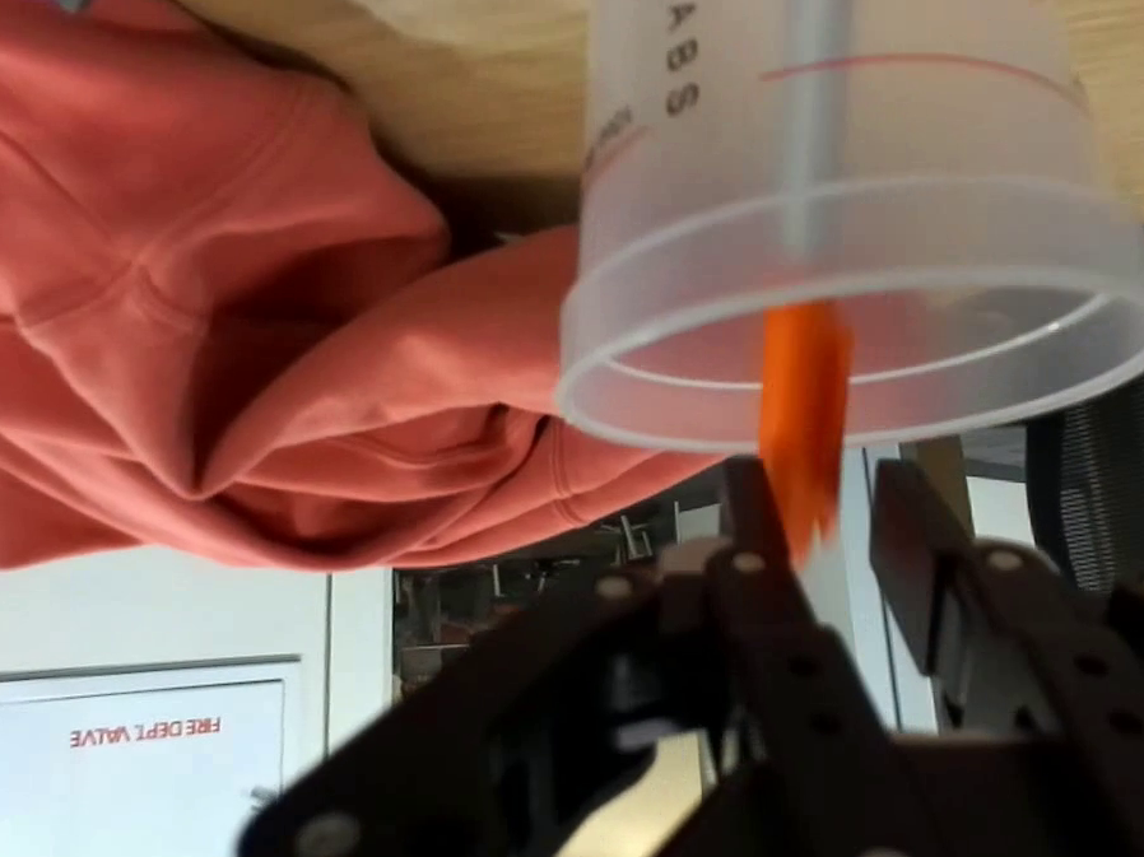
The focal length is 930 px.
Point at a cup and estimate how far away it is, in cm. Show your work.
Pixel: (945, 138)
Edges: (582, 205), (1128, 205)
Size in the image = 1128 − 582 = 546 px
Actual size ≈ 8.4 cm
Distance = focal length × actual size ÷ size in the image = 930 × 8.4 ÷ 546 = 14.3 cm
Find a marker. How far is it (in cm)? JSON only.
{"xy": [804, 405], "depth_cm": 16.5}
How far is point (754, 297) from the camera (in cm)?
12.8
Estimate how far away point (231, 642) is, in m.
2.48
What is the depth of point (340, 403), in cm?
27.5
